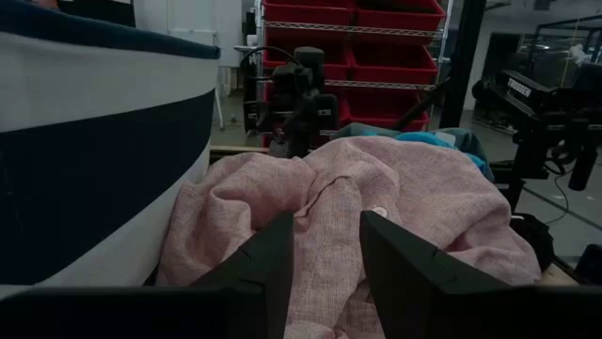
In terms of depth, which comes first from the camera: the surface at column 286, row 100 or the surface at column 226, row 28?

The surface at column 286, row 100.

please estimate depth for the surface at column 373, row 41

107.1 centimetres.

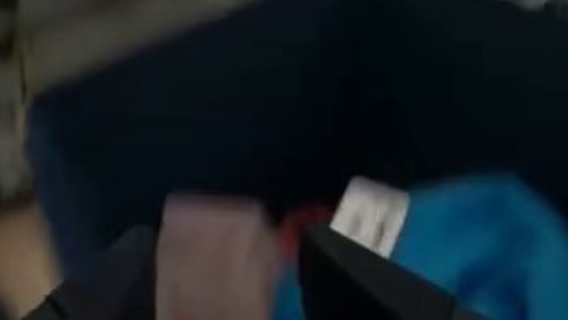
In terms of depth, which comes first from the camera: the surface at column 425, row 6 or the surface at column 319, row 270?

The surface at column 319, row 270.

please estimate depth for the surface at column 201, row 197

40.1 centimetres.

